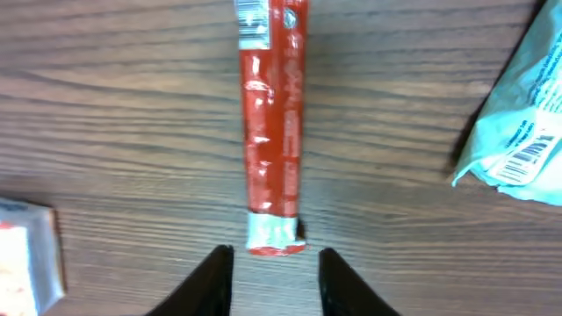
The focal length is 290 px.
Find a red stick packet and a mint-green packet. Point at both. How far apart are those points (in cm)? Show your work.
Red stick packet: pixel (272, 18), depth: about 11.2 cm
Mint-green packet: pixel (512, 154), depth: about 12.1 cm
Difference in the image plane: about 11.6 cm
Depth difference = 12.1 - 11.2 = 0.9 cm
Total distance = sqrt(difference in the image plane^2 + depth difference^2) = sqrt(11.6^2 + 0.9^2) = 11.6 cm
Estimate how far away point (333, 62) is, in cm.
13.5
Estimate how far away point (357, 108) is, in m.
0.14
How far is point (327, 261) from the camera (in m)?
0.08
